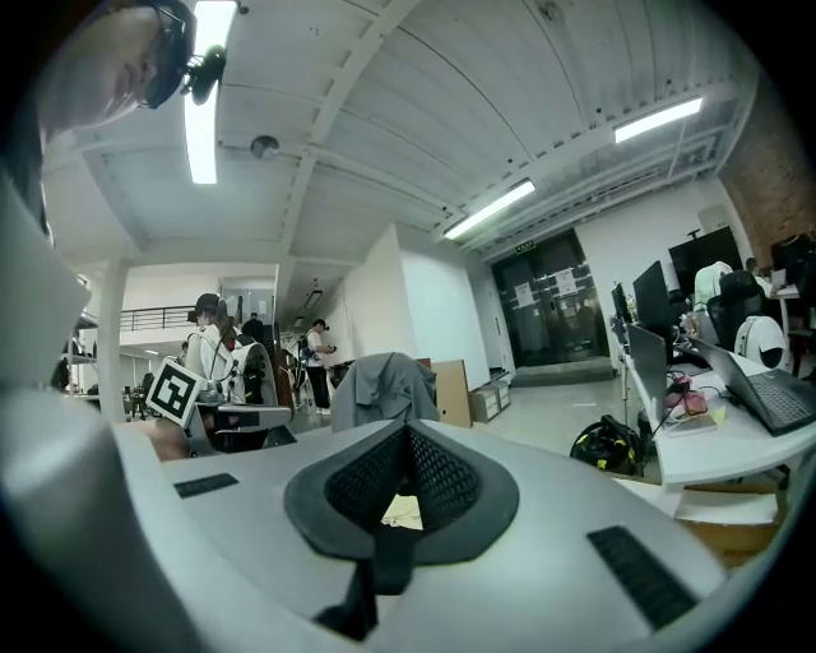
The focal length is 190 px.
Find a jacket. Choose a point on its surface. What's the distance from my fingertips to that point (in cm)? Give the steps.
Where the fingertips would meet: at (392, 415), depth: about 10.7 cm
Jacket: at (383, 389), depth: about 93.5 cm
Forward = object depth - fingertip depth = 93.5 - 10.7 = 82.8 cm
Right of the fingertips: about -10.0 cm
Down from the fingertips: about 27.3 cm
Distance = sqrt(forward^2 + right^2 + down^2) = sqrt(82.8^2 + (-10.0)^2 + 27.3^2) = 87.8 cm
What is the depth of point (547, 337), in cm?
331.4
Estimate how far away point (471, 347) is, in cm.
290.1
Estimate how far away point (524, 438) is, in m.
1.661
